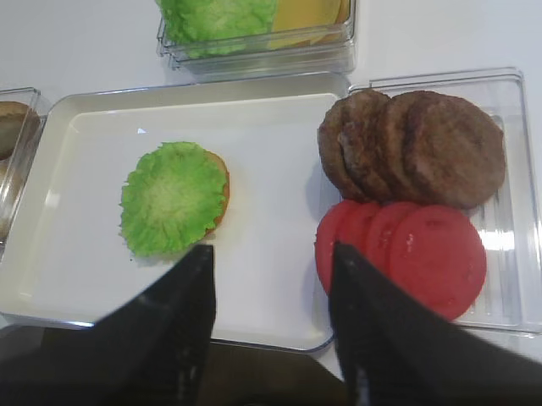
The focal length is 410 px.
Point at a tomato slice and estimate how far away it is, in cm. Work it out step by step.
Location: (437, 253)
Opposite edges: (399, 225), (481, 288)
Apparent span = sqrt((481 - 399)**2 + (288 - 225)**2) = 103 px
Actual span ~ 7.7 cm
Distance = focal length * actual span / apparent span = 410 * 7.7 / 103 = 30.7 cm
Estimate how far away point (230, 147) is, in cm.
43.0
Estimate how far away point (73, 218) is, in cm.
46.2
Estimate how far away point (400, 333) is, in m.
0.07
